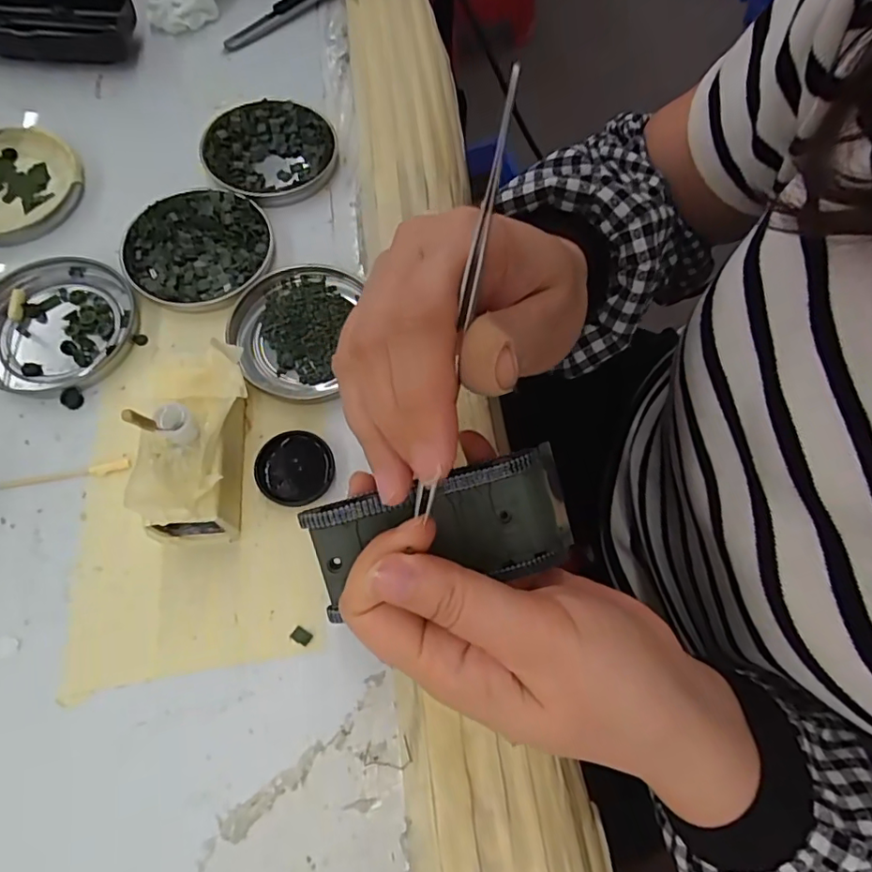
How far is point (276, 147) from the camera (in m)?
0.327
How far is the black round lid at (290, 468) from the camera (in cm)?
25.9
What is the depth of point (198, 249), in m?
0.297
